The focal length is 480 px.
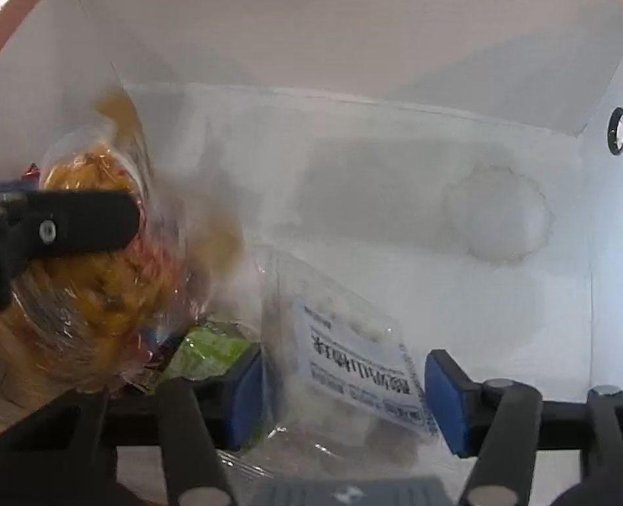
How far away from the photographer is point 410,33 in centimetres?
21.3

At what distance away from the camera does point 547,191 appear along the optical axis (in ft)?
0.768

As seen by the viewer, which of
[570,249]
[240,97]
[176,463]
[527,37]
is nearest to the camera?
[176,463]

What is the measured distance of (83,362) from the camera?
0.147 m

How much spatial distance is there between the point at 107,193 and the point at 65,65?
0.157m

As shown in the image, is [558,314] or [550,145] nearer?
[558,314]

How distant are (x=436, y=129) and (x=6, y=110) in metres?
0.225

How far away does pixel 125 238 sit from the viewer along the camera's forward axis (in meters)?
0.144

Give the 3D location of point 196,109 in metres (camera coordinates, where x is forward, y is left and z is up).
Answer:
(0.279, 0.070, 0.085)

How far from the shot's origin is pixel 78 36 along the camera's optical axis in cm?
23.9

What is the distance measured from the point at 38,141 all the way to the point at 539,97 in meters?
0.265

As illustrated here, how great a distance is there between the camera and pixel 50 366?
143 mm

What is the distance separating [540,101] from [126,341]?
0.732 feet

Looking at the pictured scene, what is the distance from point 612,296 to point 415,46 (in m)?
0.150

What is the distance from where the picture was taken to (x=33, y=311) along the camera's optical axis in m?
0.134

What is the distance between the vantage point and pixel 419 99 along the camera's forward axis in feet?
0.836

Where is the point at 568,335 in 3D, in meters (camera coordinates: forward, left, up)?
(0.204, -0.119, -0.039)

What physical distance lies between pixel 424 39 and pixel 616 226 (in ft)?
0.414

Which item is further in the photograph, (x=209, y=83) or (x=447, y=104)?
(x=209, y=83)

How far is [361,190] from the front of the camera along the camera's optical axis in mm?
245

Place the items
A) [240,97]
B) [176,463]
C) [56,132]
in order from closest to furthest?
[176,463], [56,132], [240,97]

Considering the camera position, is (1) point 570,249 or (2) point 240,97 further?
(2) point 240,97

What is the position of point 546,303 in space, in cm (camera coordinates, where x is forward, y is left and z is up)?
(21.2, -11.0, -2.4)
